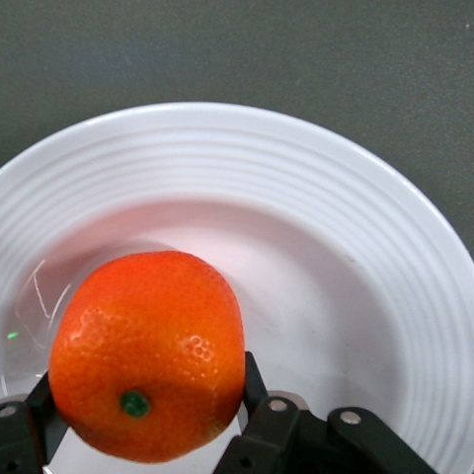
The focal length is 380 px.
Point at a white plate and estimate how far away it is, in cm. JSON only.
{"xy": [356, 283], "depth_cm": 13.9}
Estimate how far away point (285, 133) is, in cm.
11.8
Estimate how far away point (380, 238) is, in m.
0.127
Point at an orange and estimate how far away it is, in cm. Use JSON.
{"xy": [145, 369], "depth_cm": 10.8}
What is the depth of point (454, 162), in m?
0.147
